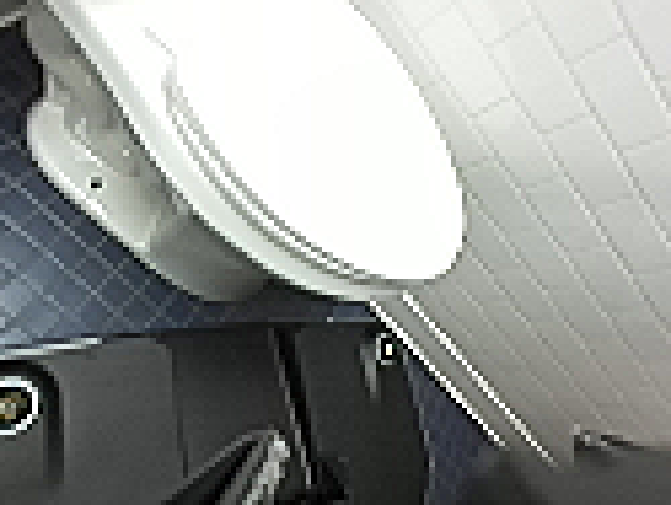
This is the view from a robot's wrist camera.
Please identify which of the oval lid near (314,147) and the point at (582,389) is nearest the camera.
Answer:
the oval lid near (314,147)
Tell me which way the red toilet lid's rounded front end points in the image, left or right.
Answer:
The toilet lid is white, not red, and its rounded front end points to the right.
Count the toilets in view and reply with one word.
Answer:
One
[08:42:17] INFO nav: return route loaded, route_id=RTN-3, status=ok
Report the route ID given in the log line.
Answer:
The route ID is RTN-3.
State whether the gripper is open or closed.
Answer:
Can't tell from this view
